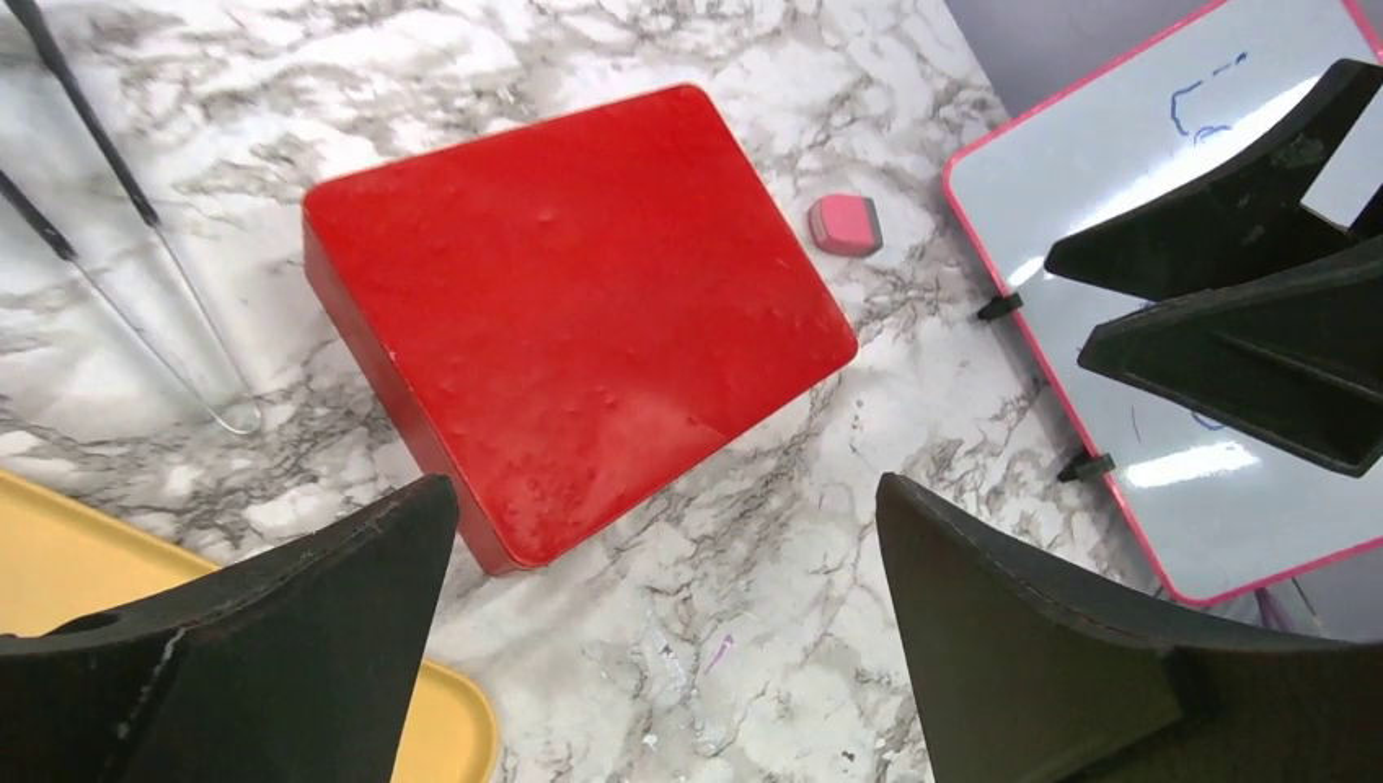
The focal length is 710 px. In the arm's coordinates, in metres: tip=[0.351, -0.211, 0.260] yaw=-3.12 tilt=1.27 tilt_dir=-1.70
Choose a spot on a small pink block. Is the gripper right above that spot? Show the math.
Small pink block: pixel (842, 219)
Spot straight below the gripper: (463, 595)
Gap right in the image ≈ 0.239 m
Gap up in the image ≈ 0.279 m
Image right, in the arm's axes = (cos(yaw), sin(yaw)) = (cos(-3.12), sin(-3.12)) = (-1.000, -0.022)
Image up, in the arm's axes = (-sin(yaw), cos(yaw)) = (0.022, -1.000)
Move = gap right · image right + gap up · image up = 0.239 · (-1.000, -0.022) + 0.279 · (0.022, -1.000) = (-0.233, -0.284) m
Target = tip + move = (0.351, -0.211) + (-0.233, -0.284) = (0.118, -0.495) m
Length of the move = √((-0.233)² + (-0.284)²) = 0.367 m
Lined up (within 0.02 m)? 0.367 ≥ 0.02, so no
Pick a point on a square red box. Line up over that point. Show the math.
Square red box: pixel (583, 310)
Spot straight below the gripper: (463, 595)
Gap right in the image ≈ 0.032 m
Gap up in the image ≈ 0.132 m
Image right, in the arm's axes = (cos(yaw), sin(yaw)) = (cos(-3.12), sin(-3.12)) = (-1.000, -0.022)
Image up, in the arm's axes = (-sin(yaw), cos(yaw)) = (0.022, -1.000)
Move = gap right · image right + gap up · image up = 0.032 · (-1.000, -0.022) + 0.132 · (0.022, -1.000) = (-0.029, -0.133) m
Target = tip + move = (0.351, -0.211) + (-0.029, -0.133) = (0.322, -0.344) m
Length of the move = √((-0.029)² + (-0.133)²) = 0.136 m
Lined up before moving (within 0.02 m)? 0.136 ≥ 0.02, so no
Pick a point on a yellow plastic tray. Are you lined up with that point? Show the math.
Yellow plastic tray: pixel (83, 563)
Spot straight below the gripper: (463, 595)
Gap right in the image ≈ -0.154 m
Gap up in the image ≈ 0.005 m
Image right, in the arm's axes = (cos(yaw), sin(yaw)) = (cos(-3.12), sin(-3.12)) = (-1.000, -0.022)
Image up, in the arm's axes = (-sin(yaw), cos(yaw)) = (0.022, -1.000)
Move = gap right · image right + gap up · image up = -0.154 · (-1.000, -0.022) + 0.005 · (0.022, -1.000) = (0.154, -0.002) m
Target = tip + move = (0.351, -0.211) + (0.154, -0.002) = (0.505, -0.213) m
Length of the move = √(0.154² + (-0.002)²) = 0.154 m
Lined up (within 0.02 m)? 0.154 ≥ 0.02, so no
